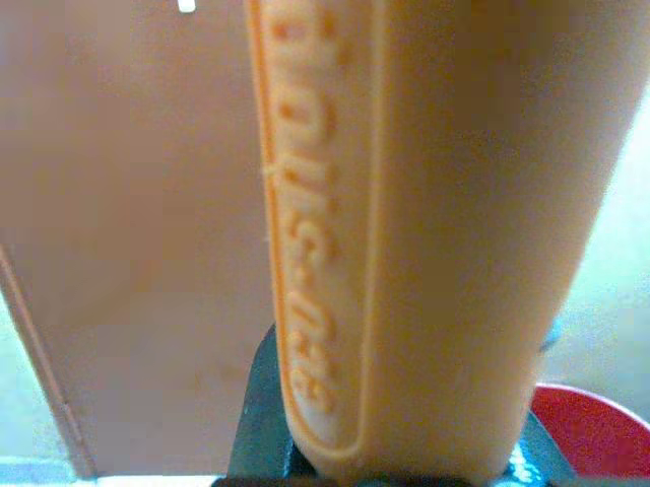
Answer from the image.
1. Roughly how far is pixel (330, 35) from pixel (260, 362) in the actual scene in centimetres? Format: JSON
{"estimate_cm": 5.9}
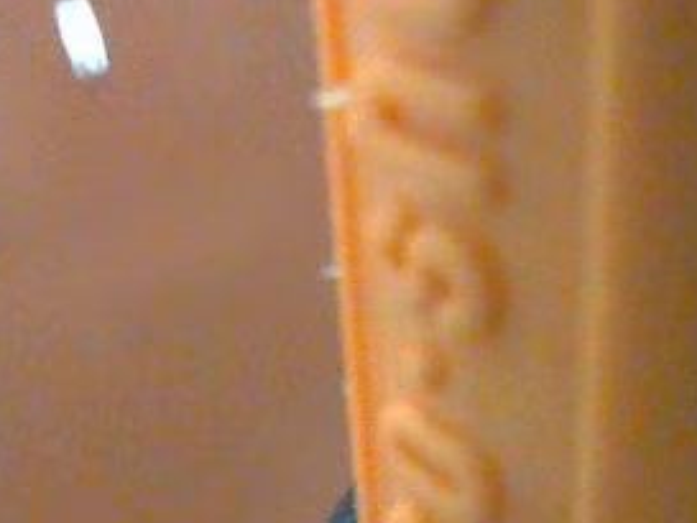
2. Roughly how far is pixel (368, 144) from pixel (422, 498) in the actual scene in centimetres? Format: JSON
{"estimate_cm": 2.3}
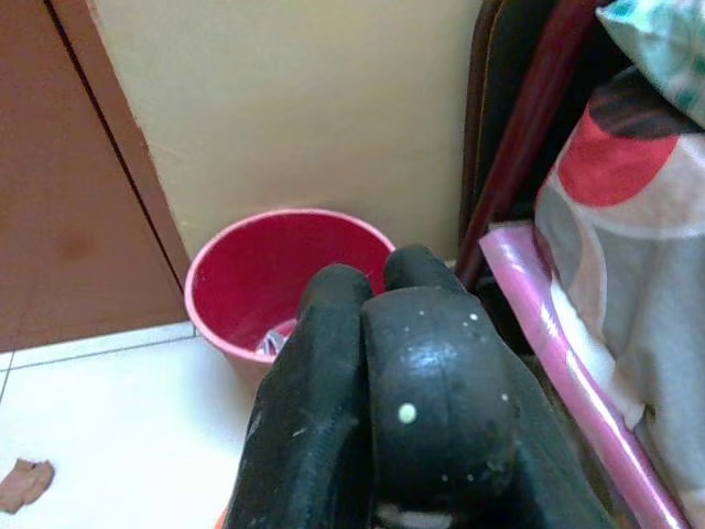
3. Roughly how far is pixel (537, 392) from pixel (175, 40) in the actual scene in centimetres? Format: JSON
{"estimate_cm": 52.7}
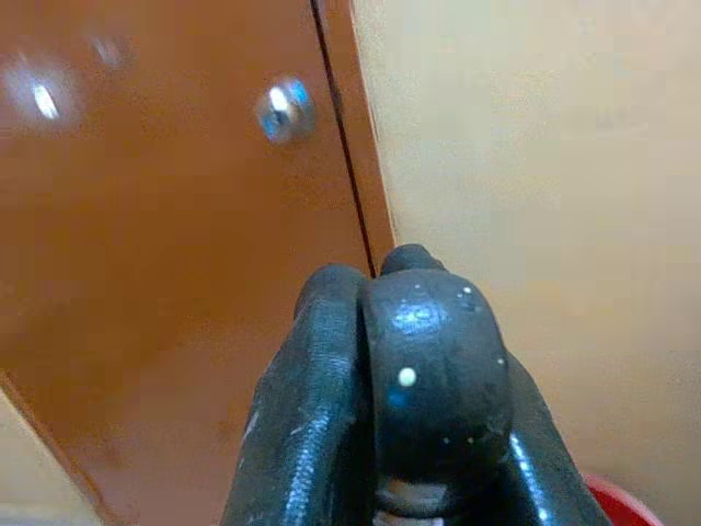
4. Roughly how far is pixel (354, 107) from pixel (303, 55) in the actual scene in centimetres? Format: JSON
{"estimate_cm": 7.6}
